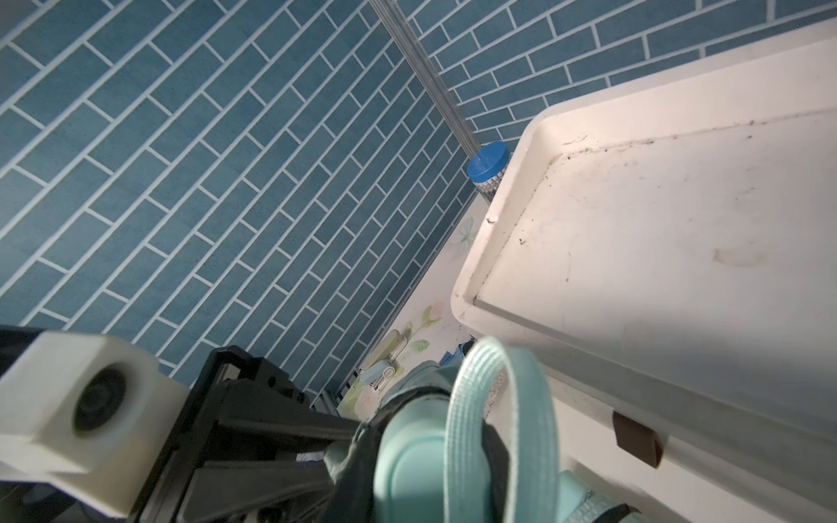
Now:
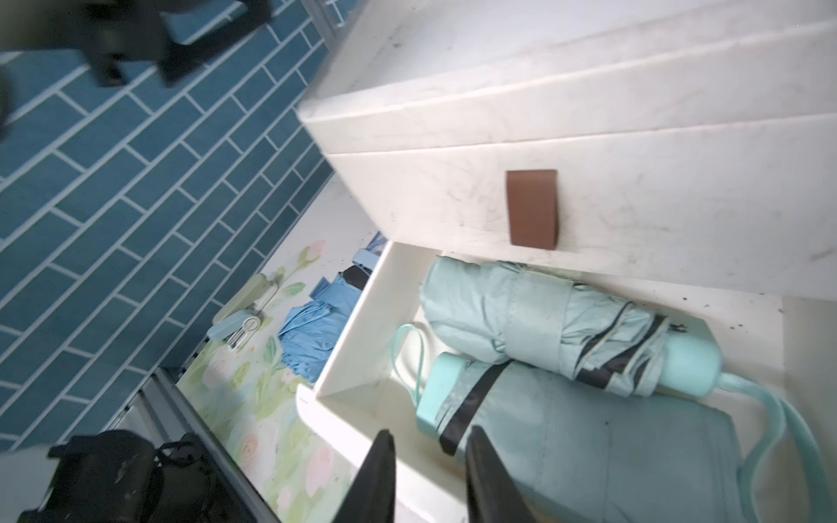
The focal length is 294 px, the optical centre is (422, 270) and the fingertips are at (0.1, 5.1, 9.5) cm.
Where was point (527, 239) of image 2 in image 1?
[633, 450]
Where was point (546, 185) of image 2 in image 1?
[648, 435]
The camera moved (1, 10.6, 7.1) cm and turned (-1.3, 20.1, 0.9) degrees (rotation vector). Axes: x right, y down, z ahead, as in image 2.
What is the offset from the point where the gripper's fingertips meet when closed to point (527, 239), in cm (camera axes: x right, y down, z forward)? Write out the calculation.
Match in image 1: (633, 450)
Lens distortion: small, but non-square pixels can throw off triangulation
Estimated depth ≈ 13.5 cm
Right of the camera = (x - centre x) · depth / focal length = (527 - 422) · 13.5 / 294 = 4.8 cm
Down from the camera = (y - centre y) · depth / focal length = (239 - 270) · 13.5 / 294 = -1.4 cm
Offset = (right, down, depth) - fingertips = (4.8, -1.4, 13.5) - (0.1, 5.1, 9.5) = (4.7, -6.5, 4.0) cm
Between the fingers? no
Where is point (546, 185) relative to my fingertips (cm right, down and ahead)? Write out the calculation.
Match in image 1: (648, 435)
Lens distortion: small, but non-square pixels can throw off triangulation
Estimated depth ≈ 11.4 cm
Right of the camera ≈ 4.8 cm
Down from the camera ≈ -3.1 cm
Offset = (right, down, depth) - fingertips = (4.8, -3.1, 11.4) - (0.1, 5.1, 9.5) = (4.7, -8.2, 1.9) cm
Between the fingers? no
